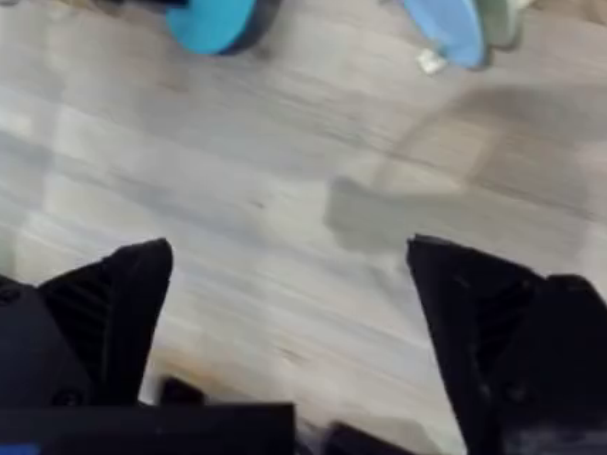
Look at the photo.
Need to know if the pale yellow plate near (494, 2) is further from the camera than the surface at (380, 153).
No.
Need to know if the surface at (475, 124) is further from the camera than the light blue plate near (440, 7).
Yes.
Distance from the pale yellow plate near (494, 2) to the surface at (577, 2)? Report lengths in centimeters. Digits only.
11.8
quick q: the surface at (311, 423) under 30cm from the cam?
No.
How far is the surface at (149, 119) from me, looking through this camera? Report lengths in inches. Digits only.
18.6
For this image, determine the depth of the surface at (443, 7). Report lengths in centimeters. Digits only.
33.5
